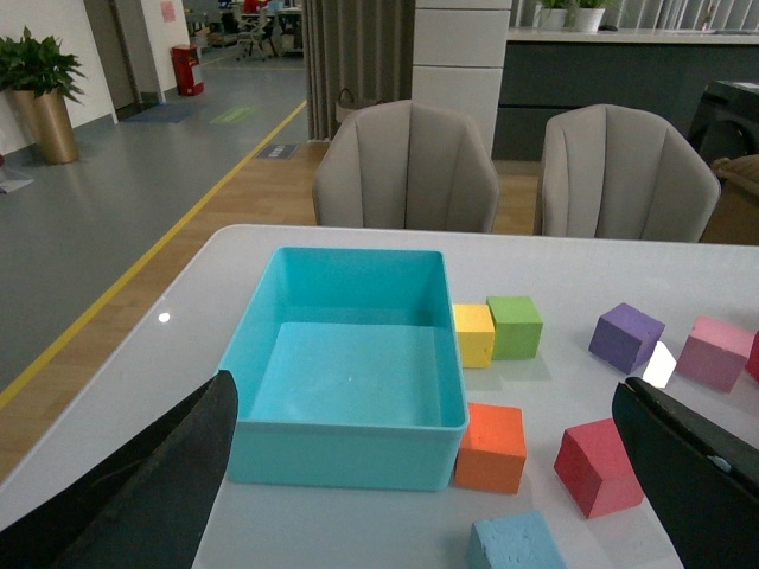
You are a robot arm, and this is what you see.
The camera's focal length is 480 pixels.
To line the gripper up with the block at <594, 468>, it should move 0.179 meters to the right and 0.269 meters down.
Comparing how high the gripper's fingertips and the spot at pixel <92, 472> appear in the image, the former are higher.
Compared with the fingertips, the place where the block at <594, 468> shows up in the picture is lower.
